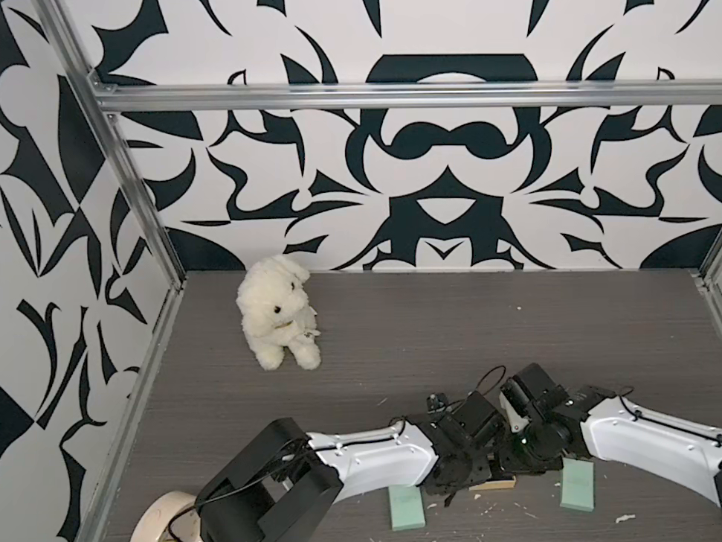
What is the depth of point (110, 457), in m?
1.014
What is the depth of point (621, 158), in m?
1.060
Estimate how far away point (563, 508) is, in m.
0.901
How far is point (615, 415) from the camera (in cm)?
62.7
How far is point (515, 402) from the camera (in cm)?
76.3
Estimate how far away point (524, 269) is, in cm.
127.3
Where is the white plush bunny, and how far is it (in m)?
(276, 316), 0.941 m
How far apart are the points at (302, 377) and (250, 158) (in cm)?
42.0
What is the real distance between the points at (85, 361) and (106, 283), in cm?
15.3
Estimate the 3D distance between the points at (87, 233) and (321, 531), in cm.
74.2
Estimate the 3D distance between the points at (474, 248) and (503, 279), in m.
0.099
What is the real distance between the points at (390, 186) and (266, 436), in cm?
70.9
